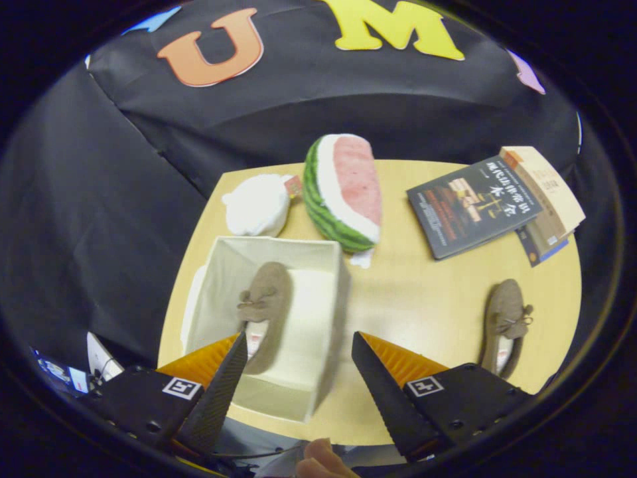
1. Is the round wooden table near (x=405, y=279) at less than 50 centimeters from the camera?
Yes.
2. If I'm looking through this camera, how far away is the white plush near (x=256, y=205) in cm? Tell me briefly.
About 40.5 centimeters from the camera.
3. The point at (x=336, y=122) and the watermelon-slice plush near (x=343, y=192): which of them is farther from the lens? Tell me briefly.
The point at (x=336, y=122) is the more distant one.
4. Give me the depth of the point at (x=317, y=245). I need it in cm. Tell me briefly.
Close to 25.9 centimeters.
